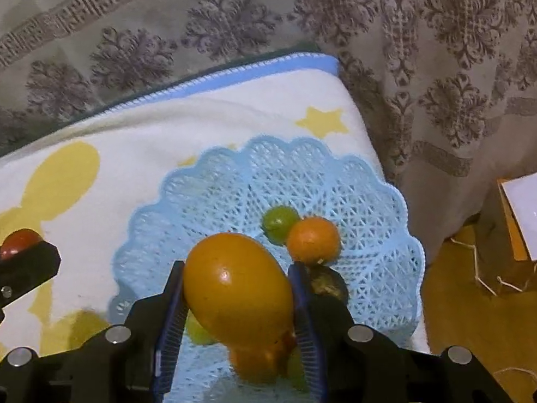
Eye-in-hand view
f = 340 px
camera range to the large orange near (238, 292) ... 0.096 metres
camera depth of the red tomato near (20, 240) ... 0.143 metres
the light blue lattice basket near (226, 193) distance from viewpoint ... 0.283 metres
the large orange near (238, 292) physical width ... 0.034 metres
